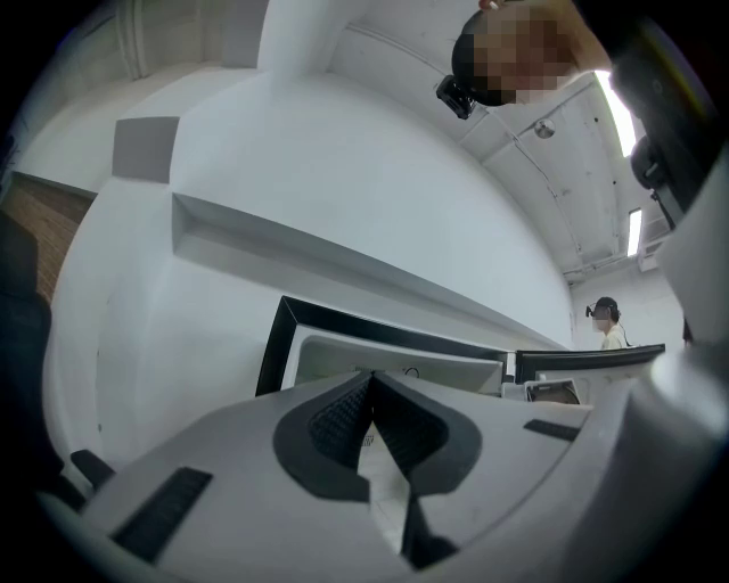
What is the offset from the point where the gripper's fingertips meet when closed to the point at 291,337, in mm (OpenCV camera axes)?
(-78, -10, 39)

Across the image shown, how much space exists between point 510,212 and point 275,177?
6.692 ft

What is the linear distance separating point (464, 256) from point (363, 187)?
0.570 meters

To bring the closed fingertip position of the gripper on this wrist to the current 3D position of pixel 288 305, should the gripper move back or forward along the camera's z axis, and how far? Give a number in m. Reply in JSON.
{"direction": "forward", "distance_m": 0.045}

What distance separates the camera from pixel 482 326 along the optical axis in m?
0.936

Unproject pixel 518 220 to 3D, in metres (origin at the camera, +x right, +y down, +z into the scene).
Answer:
(1.661, -0.772, 1.440)

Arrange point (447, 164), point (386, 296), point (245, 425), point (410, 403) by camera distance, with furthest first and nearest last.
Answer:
point (447, 164) → point (386, 296) → point (410, 403) → point (245, 425)

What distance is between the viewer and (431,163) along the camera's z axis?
0.892 metres

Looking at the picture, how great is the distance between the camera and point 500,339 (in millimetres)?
1011

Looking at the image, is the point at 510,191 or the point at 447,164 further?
the point at 510,191

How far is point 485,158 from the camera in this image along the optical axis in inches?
50.85

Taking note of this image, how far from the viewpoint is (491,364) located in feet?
0.912

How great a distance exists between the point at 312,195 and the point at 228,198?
26.3 centimetres

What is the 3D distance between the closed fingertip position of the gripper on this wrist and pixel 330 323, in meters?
0.077

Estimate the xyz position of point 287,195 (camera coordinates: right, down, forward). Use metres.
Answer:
(-0.249, -0.301, 0.473)

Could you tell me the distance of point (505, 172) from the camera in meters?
1.335

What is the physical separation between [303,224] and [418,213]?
1.628 ft

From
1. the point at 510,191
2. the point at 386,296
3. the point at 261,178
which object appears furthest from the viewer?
the point at 510,191

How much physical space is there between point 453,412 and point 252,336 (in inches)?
22.28

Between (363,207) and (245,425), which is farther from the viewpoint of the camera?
(363,207)

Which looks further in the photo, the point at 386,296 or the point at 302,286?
the point at 386,296

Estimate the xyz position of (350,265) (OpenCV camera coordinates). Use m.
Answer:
(-0.060, -0.091, 0.621)

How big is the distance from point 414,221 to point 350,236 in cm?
31.1

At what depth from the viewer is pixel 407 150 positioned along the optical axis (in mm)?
819

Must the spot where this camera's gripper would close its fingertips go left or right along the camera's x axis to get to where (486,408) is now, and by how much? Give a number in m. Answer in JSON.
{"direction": "right", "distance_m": 0.044}

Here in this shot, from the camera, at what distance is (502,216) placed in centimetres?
121.1

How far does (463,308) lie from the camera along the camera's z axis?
82.2cm
